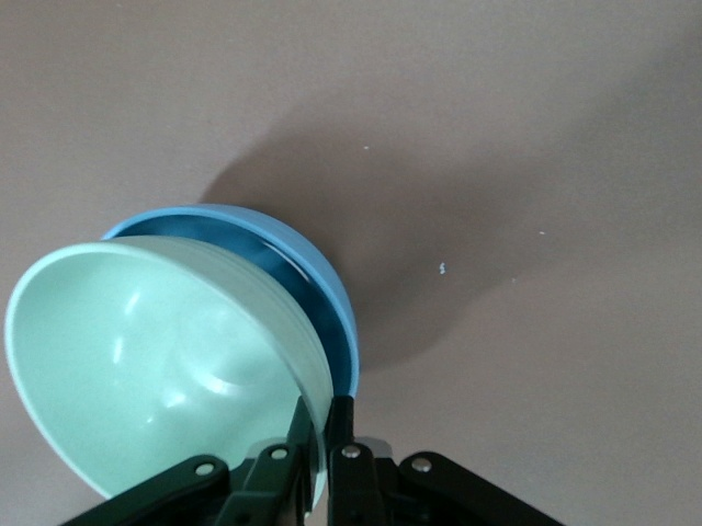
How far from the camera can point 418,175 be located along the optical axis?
0.629 ft

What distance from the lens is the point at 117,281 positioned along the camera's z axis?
0.17 metres

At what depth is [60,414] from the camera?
0.571 ft

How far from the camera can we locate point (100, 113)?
8.07 inches

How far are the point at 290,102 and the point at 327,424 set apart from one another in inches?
5.36

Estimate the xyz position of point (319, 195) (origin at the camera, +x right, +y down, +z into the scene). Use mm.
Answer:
(-16, -33, 202)

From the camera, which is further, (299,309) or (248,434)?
(248,434)

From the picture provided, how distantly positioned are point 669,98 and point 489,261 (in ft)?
0.31

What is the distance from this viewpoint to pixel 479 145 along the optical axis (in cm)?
18.2

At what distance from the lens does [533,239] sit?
193mm

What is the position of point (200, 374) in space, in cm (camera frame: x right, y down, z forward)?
(-7.4, 5.3, 20.4)

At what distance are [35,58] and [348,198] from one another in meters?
0.16

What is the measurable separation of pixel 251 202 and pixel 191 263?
0.257ft

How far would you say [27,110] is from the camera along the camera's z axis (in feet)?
0.69

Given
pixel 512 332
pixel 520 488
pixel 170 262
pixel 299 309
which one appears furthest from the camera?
pixel 520 488

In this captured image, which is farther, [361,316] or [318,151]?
[361,316]

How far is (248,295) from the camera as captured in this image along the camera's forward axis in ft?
0.45
